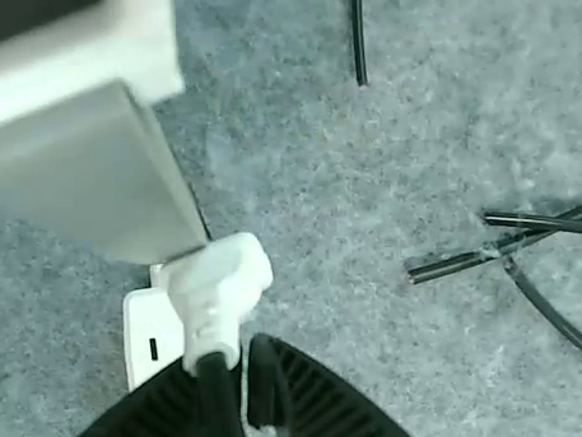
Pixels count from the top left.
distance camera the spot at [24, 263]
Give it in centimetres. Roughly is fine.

18cm.

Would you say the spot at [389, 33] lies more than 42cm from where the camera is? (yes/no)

No.

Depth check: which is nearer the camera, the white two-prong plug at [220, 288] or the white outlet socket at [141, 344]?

The white two-prong plug.

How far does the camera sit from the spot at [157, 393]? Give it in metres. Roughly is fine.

0.10m.

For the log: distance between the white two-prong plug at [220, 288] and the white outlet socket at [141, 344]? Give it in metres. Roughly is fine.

0.06m.

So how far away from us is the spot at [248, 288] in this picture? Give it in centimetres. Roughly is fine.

12cm.

